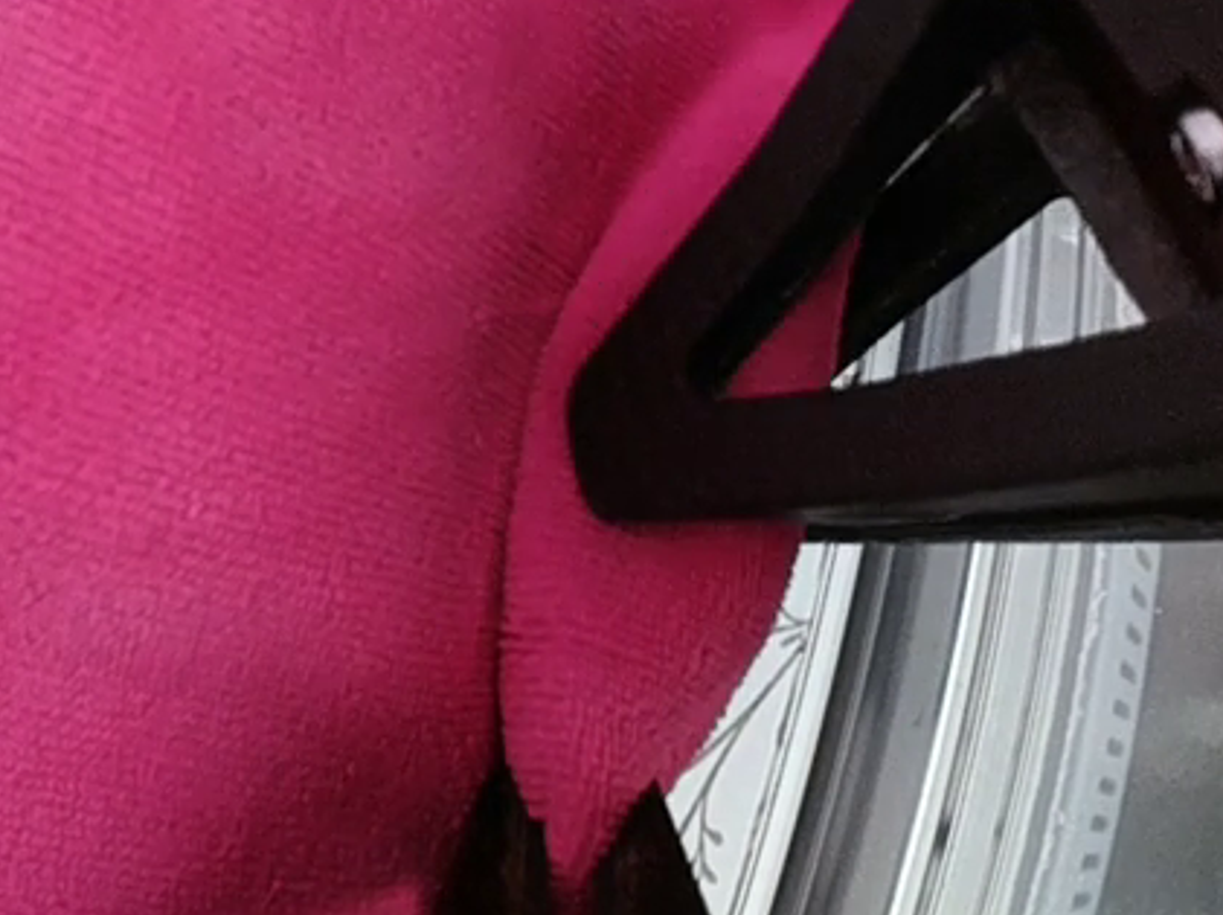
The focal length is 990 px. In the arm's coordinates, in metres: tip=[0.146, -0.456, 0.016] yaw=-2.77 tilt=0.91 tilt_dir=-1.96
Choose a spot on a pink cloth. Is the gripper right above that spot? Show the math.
Pink cloth: pixel (190, 94)
Where the gripper would land: (569, 815)
Error right in the image ≈ -0.043 m
Error up in the image ≈ 0.065 m
Image right, in the arm's axes = (cos(yaw), sin(yaw)) = (cos(-2.77), sin(-2.77)) = (-0.932, -0.363)
Image up, in the arm's axes = (-sin(yaw), cos(yaw)) = (0.363, -0.932)
Move = error right × image right + error up × image up = -0.043 × (-0.932, -0.363) + 0.065 × (0.363, -0.932) = (0.064, -0.045) m
Goal = tip + move = (0.146, -0.456) + (0.064, -0.045) = (0.210, -0.501) m
Length of the move = √(0.064² + (-0.045)²) = 0.078 m
Lined up (within 0.02 m)? 0.078 ≥ 0.02, so no
